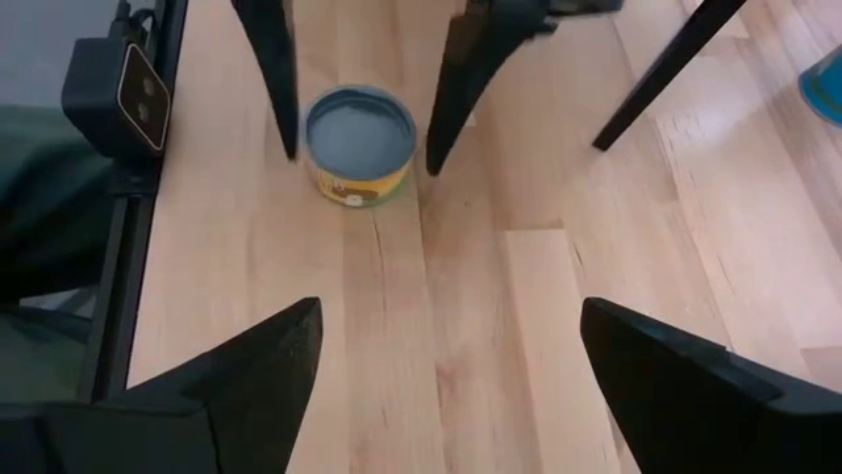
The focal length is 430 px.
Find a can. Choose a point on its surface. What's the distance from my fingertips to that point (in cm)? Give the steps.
Where the fingertips would meet: at (458, 313), depth ≈ 10.9 cm
Can: at (358, 123), depth ≈ 24.1 cm
Forward = object depth − fingertip depth = 24.1 − 10.9 = 13.2 cm
Right of the fingertips ≈ -4.3 cm
Down from the fingertips ≈ -8.5 cm
Distance = √(forward² + right² + down²) = √(13.2² + (-4.3)² + (-8.5)²) = 16.3 cm
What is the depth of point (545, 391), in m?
0.230
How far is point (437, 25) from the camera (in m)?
0.326
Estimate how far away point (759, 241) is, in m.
0.294
